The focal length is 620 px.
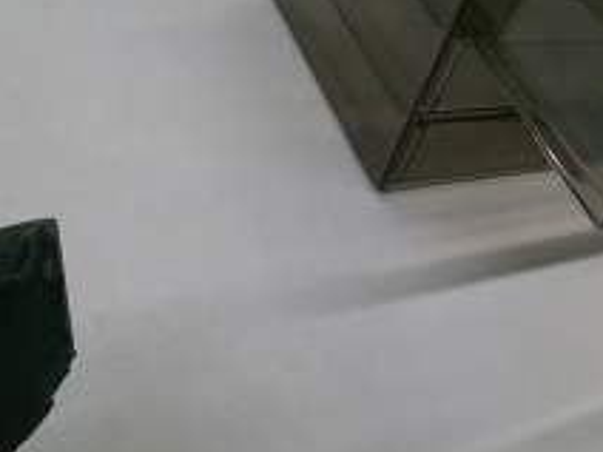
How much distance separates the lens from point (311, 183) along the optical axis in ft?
0.736

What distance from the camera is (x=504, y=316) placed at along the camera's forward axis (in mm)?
206

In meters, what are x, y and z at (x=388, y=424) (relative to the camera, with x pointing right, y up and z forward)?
(0.025, -0.056, 0.173)

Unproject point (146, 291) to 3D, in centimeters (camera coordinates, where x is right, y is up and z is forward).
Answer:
(-4.5, -1.9, 18.2)

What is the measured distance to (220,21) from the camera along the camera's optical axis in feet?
0.896

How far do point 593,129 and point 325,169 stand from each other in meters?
0.106

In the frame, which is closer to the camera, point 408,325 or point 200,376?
point 200,376

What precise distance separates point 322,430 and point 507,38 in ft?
0.391

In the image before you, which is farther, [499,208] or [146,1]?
[146,1]

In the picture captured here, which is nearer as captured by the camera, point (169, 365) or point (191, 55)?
point (169, 365)

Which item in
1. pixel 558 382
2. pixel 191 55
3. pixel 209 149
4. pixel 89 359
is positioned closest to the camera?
pixel 89 359

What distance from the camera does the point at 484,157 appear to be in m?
0.234

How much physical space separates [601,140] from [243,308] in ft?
0.354

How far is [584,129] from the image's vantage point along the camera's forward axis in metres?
0.147

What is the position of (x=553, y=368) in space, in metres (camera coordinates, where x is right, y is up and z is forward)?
(0.082, -0.047, 0.197)

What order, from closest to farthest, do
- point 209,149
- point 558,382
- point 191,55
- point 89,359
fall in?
point 89,359, point 558,382, point 209,149, point 191,55

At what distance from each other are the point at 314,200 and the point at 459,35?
0.245 feet

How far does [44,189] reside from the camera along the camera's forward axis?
0.197 m

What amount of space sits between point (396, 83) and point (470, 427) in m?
0.111

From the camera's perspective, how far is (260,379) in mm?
173

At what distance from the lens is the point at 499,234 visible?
229mm

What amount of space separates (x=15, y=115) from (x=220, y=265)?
90mm

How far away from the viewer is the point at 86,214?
7.67 inches
